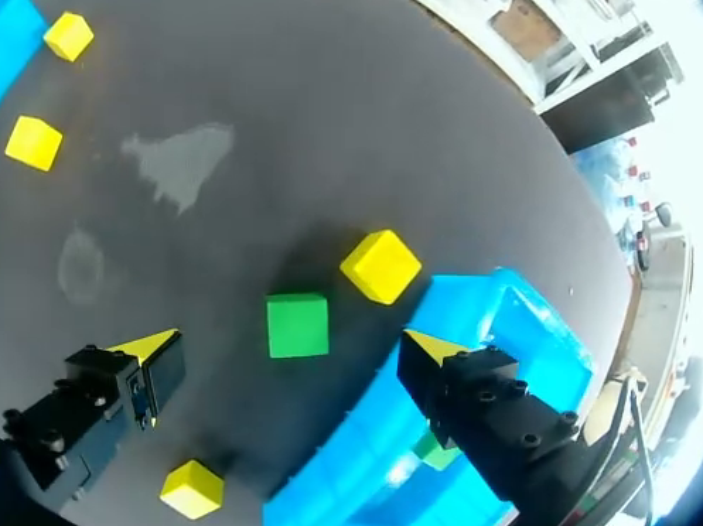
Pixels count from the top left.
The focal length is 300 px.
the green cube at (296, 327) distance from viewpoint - 141 millimetres
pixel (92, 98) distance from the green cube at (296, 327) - 213 millimetres
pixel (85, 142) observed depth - 128 millimetres
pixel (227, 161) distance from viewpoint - 158 millimetres
